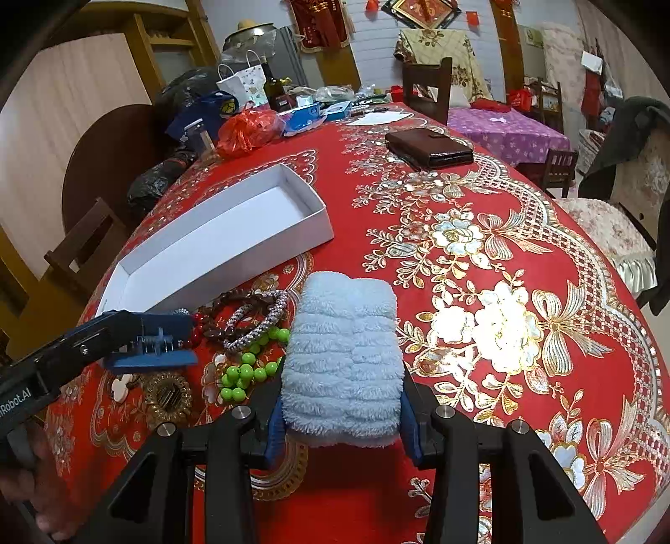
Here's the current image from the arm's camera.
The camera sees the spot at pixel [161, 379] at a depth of 16 centimeters.
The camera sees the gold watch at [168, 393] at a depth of 16 centimeters.
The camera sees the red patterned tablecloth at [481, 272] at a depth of 17 centimeters.
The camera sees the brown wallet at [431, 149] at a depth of 30 centimeters.
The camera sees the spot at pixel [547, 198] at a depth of 21 centimeters.
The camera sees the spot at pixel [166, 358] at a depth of 13 centimeters.
